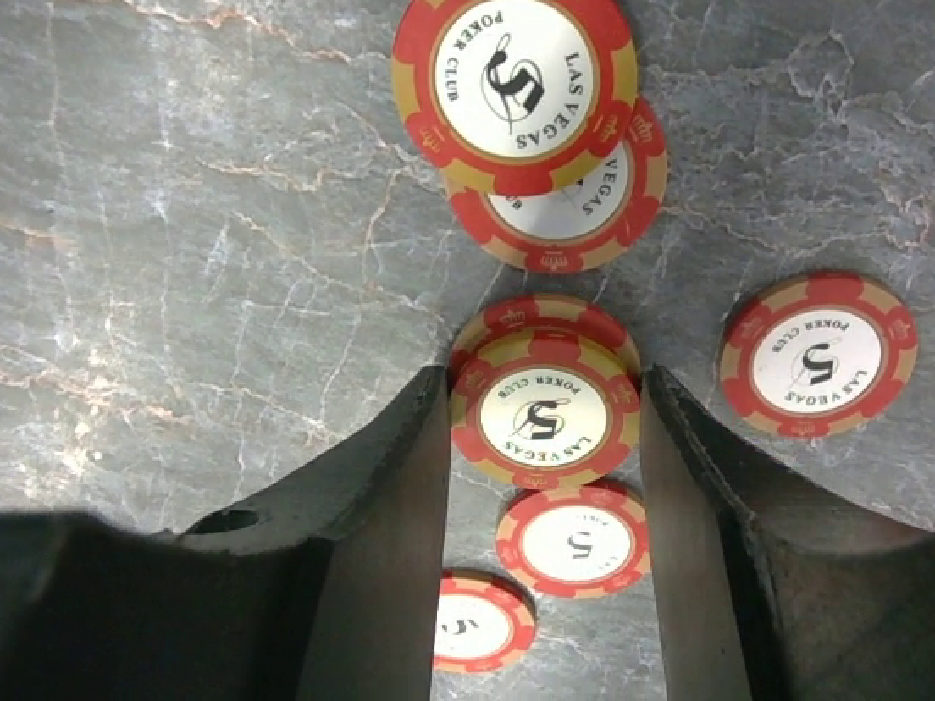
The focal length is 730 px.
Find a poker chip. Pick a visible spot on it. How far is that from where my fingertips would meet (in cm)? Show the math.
Where the fingertips would meet: pixel (547, 379), depth ≈ 15.0 cm
Poker chip: pixel (515, 61), depth ≈ 11.8 cm
Forward = object depth - fingertip depth = 11.8 - 15.0 = -3.2 cm
Right of the fingertips ≈ -0.5 cm
Down from the fingertips ≈ -5.5 cm
Total distance = sqrt(forward^2 + right^2 + down^2) = sqrt((-3.2)^2 + (-0.5)^2 + (-5.5)^2) = 6.4 cm
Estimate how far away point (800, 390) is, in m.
0.154
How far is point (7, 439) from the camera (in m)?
0.168
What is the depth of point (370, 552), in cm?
7.3
